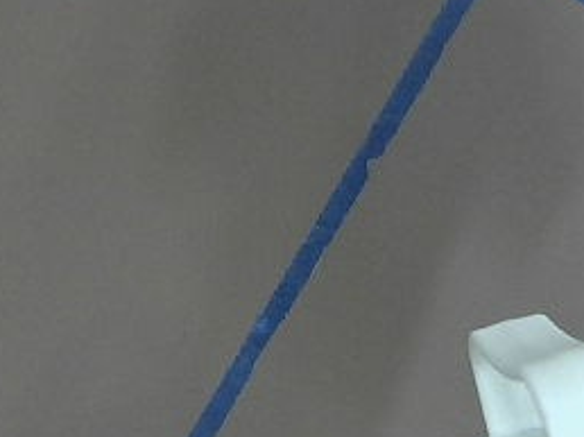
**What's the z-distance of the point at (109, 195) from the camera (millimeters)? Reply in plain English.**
I'd say 436 mm.

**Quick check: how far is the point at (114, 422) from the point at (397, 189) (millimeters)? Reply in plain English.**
154 mm or so.

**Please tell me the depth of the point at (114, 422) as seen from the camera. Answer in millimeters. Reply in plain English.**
The depth is 453 mm.

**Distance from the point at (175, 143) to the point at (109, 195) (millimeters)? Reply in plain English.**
That's roughly 34 mm.

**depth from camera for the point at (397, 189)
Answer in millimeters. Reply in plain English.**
It's 430 mm away.

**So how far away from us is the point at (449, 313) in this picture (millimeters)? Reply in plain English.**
Around 439 mm.

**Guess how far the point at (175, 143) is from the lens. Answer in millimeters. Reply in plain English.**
About 431 mm from the camera.

